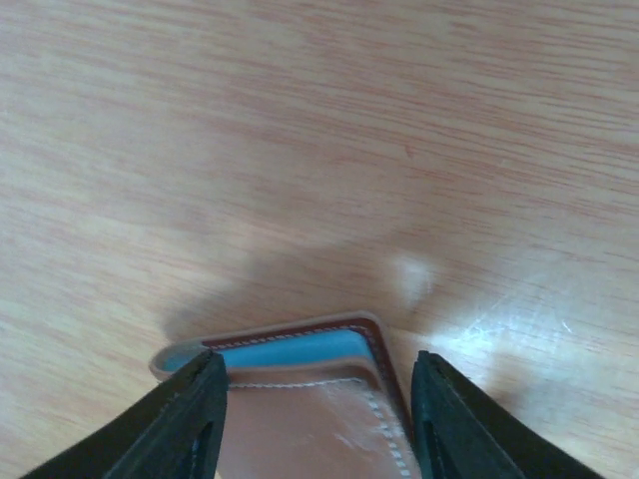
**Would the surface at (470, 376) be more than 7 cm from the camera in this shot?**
Yes.

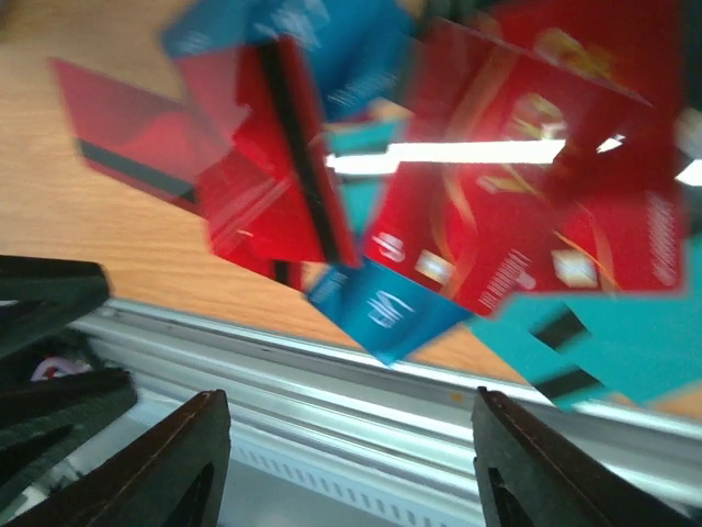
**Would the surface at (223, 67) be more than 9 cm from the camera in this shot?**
Yes.

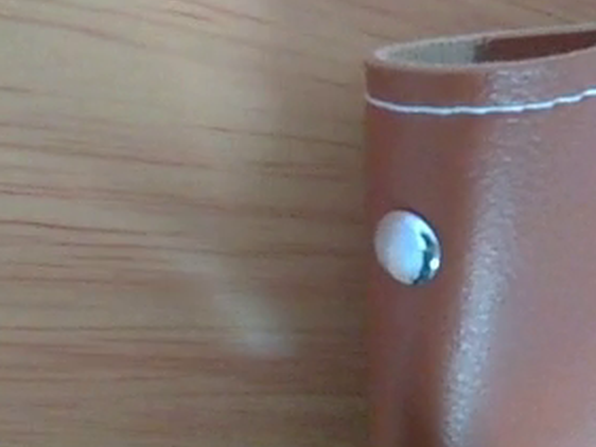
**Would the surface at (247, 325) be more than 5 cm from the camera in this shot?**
Yes.

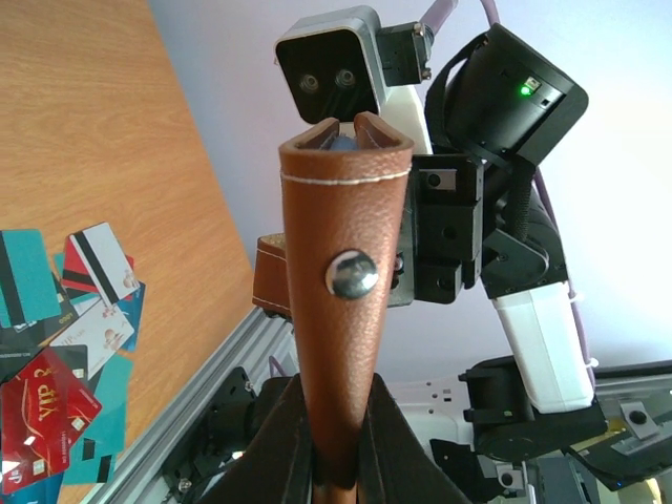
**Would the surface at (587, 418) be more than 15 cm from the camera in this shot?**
Yes.

